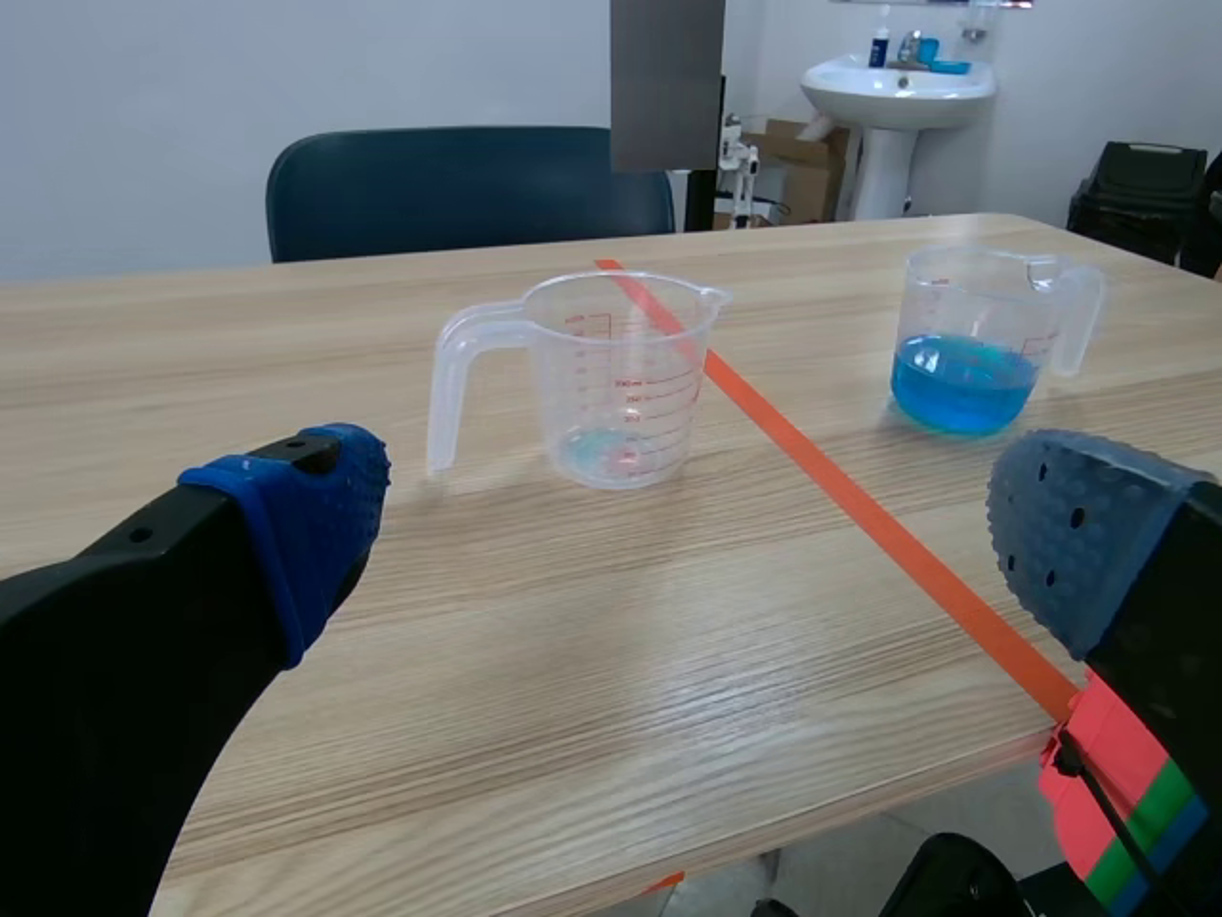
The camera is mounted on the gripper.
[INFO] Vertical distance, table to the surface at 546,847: 0.0 cm
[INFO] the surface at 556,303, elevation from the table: 8.0 cm
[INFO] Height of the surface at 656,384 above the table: 6.3 cm
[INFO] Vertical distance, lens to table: 21.3 cm
